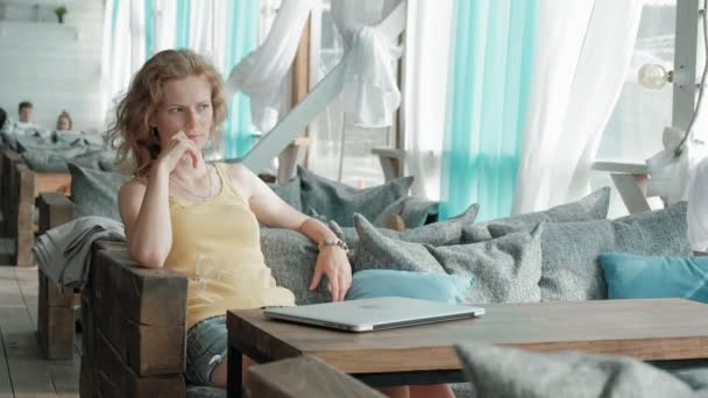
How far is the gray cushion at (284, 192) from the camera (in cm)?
479.3
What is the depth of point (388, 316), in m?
2.01
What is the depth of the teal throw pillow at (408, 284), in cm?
279.3
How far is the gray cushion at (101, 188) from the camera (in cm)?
503.5
